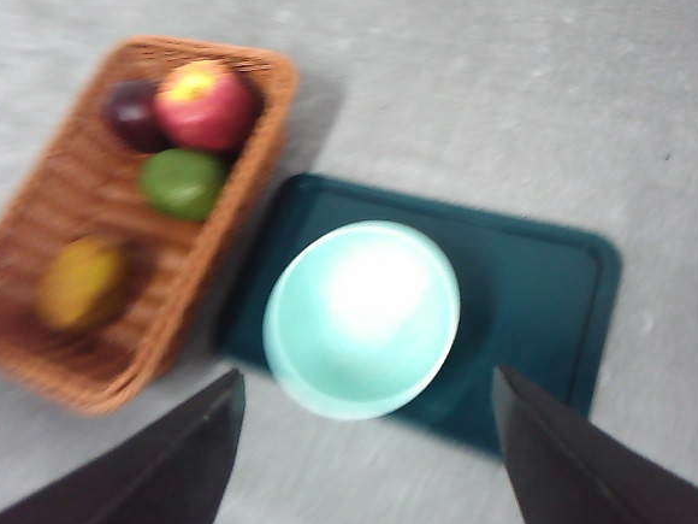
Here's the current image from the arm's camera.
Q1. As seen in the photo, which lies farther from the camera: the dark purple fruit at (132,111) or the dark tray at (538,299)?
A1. dark purple fruit

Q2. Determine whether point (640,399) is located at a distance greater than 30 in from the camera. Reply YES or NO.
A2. NO

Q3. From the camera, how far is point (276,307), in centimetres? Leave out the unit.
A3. 35.3

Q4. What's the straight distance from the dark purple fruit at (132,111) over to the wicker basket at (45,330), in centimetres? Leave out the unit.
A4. 18.9

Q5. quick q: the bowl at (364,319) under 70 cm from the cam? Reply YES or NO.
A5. YES

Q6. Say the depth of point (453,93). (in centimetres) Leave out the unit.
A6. 45.2

